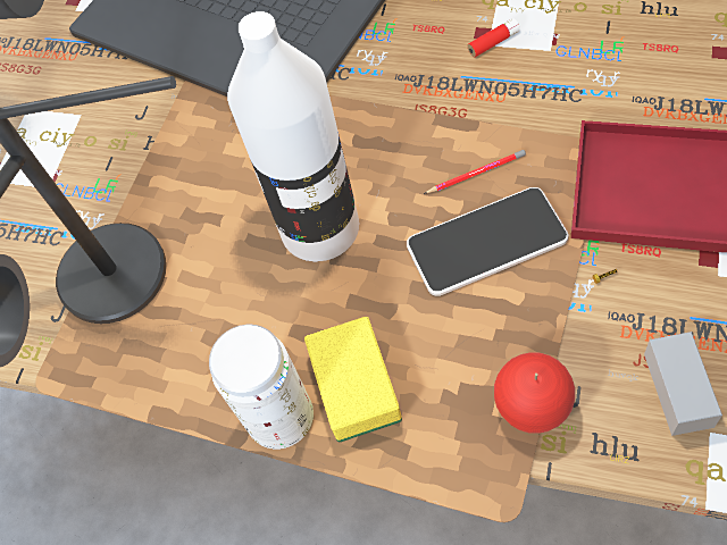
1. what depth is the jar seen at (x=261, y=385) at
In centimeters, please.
About 75.7 cm.
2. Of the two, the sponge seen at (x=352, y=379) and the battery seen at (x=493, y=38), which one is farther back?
The battery.
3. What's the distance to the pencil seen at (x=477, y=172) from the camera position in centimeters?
About 100.6 cm.
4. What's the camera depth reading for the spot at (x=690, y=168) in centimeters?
About 97.9 cm.
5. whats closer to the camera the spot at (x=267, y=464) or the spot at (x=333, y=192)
The spot at (x=333, y=192).
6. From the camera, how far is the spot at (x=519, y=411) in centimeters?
About 81.8 cm.
